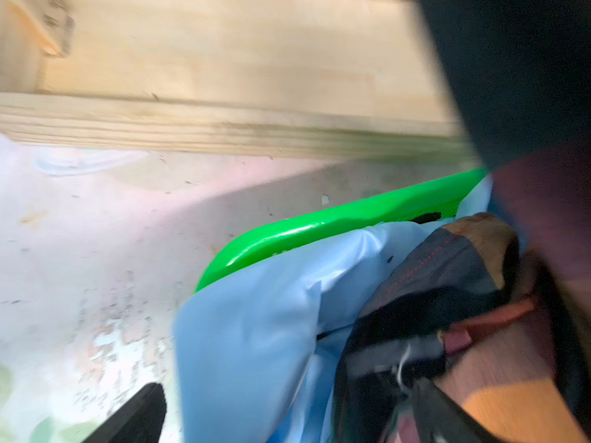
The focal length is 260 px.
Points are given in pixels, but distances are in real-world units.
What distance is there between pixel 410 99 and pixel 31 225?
0.424 metres

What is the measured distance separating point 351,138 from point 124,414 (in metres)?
0.270

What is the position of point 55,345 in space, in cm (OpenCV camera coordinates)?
(-20.7, 10.0, 21.3)

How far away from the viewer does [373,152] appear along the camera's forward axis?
30.3cm

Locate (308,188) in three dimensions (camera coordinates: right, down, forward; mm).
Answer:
(14, -33, 291)

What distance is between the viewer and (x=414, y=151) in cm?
30.9

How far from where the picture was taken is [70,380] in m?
0.210

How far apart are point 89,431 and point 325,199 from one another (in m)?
0.290

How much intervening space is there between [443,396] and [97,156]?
31.8cm

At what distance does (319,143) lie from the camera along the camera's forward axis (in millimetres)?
282

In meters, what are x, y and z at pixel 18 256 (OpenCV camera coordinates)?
(-0.246, 0.029, 0.223)

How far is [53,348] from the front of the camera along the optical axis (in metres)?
0.213

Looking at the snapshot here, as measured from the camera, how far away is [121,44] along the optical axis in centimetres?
28.0

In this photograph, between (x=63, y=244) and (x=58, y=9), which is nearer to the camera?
(x=63, y=244)

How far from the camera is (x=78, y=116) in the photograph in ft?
0.723

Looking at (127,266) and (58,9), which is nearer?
(127,266)

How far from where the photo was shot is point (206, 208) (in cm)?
26.4

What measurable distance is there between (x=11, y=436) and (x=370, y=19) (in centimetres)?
54.7

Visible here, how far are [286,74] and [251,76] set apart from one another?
0.041m

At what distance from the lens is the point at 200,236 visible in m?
0.257

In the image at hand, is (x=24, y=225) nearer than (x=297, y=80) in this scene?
Yes
